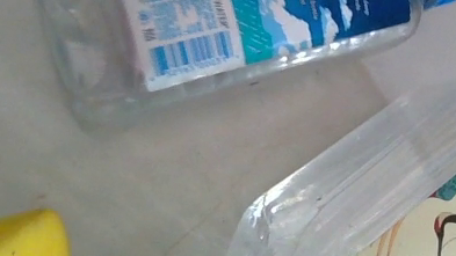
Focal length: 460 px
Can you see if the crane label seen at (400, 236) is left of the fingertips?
no
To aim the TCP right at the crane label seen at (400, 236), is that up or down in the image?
down
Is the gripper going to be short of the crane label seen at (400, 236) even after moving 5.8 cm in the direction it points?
no
